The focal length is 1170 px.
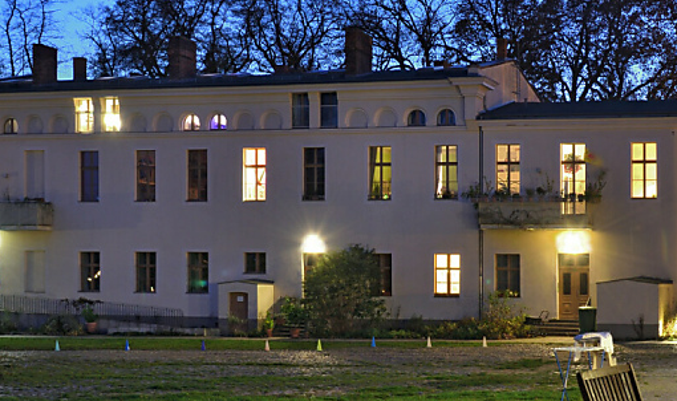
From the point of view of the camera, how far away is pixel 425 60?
162ft

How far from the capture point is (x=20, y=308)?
131 feet

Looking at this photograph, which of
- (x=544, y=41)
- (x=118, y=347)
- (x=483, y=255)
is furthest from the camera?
(x=544, y=41)

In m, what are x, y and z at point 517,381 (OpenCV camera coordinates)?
(2.84, 2.88, 18.40)

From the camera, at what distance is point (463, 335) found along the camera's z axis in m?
32.8

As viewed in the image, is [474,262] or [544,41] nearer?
[474,262]

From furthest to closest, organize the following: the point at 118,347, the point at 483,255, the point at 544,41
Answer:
the point at 544,41 → the point at 483,255 → the point at 118,347

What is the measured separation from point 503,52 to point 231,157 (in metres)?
11.2

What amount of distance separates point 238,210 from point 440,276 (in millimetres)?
7119

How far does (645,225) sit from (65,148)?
19481 mm

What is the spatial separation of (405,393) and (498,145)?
20347 millimetres

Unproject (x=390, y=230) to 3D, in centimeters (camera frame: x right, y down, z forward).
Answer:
(165, 94, 3679)

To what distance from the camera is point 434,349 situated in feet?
90.4

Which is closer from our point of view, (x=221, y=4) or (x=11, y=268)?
(x=11, y=268)

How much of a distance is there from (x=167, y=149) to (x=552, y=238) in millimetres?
13142

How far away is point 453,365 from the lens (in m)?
22.4

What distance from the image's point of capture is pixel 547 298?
34908 millimetres

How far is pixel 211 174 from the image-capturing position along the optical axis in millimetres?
38785

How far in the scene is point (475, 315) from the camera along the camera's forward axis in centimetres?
3527

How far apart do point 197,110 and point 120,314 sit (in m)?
7.18

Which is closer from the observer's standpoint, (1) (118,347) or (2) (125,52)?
(1) (118,347)

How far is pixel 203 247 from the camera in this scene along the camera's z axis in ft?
127

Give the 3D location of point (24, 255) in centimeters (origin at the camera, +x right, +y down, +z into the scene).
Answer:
(-1068, 190, 4060)
